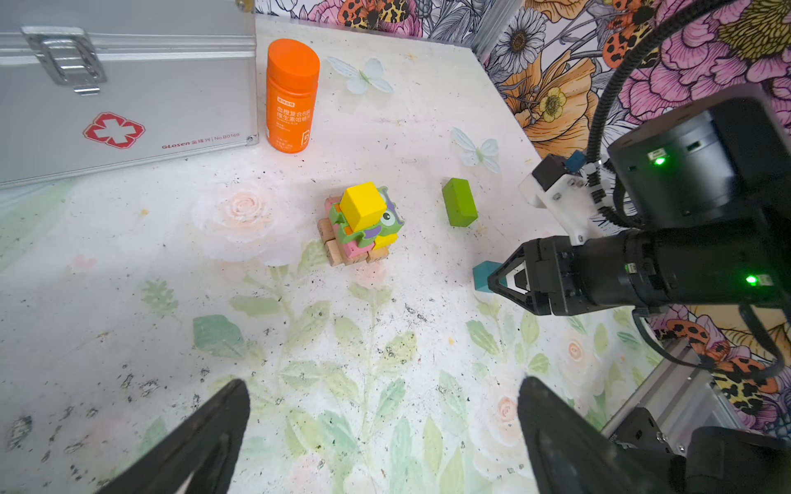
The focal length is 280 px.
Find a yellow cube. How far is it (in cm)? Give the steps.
Location: (363, 206)
Endpoints: (345, 216), (380, 195)
Apparent size = √((380 - 345)² + (216 - 195)²) = 41 px
Actual size ≈ 3.9 cm
Distance from the camera = focal length · actual size / apparent size = 280 · 3.9 / 41 = 26.6 cm
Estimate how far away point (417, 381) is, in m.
0.298
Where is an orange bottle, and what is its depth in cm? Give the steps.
Location: (292, 66)
Endpoints: (266, 94), (315, 97)
Apparent size = √((315 - 266)² + (97 - 94)²) = 49 px
Actual size ≈ 5.0 cm
Distance from the camera = focal length · actual size / apparent size = 280 · 5.0 / 49 = 28.6 cm
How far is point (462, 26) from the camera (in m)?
0.663
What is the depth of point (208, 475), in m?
0.078
